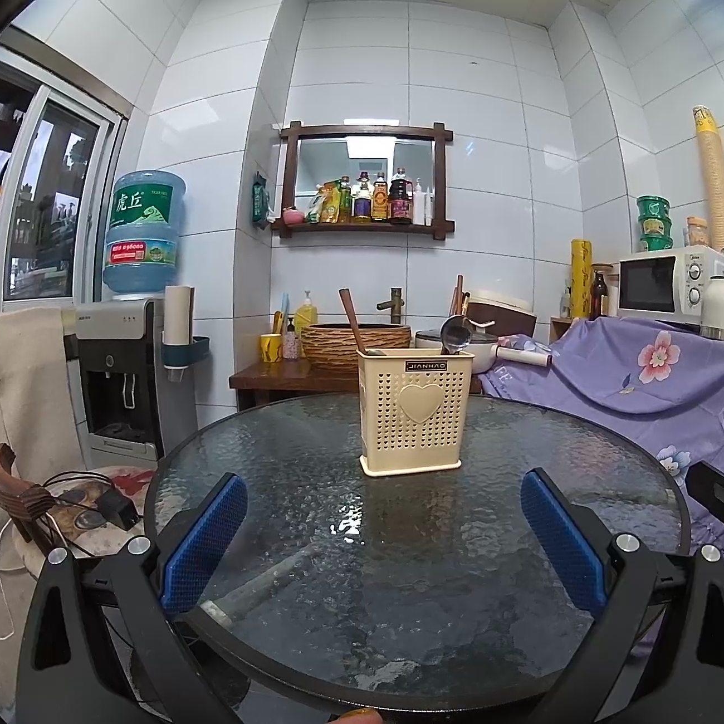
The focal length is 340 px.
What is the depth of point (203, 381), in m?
1.071
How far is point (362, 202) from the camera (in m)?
1.272
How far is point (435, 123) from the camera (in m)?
1.259
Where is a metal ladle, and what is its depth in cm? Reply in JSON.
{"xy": [454, 336], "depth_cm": 45.5}
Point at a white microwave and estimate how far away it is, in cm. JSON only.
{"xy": [670, 284], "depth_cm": 78.5}
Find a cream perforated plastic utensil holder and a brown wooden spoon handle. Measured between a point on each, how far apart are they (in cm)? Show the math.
Cream perforated plastic utensil holder: pixel (411, 411), depth ≈ 41.7 cm
Brown wooden spoon handle: pixel (352, 322), depth ≈ 43.8 cm
Difference across the image ≈ 13.5 cm
Depth difference = 43.8 − 41.7 = 2.1 cm
Straight-line distance = √(difference across the image² + depth difference²) = √(13.5² + 2.1²) = 13.7 cm
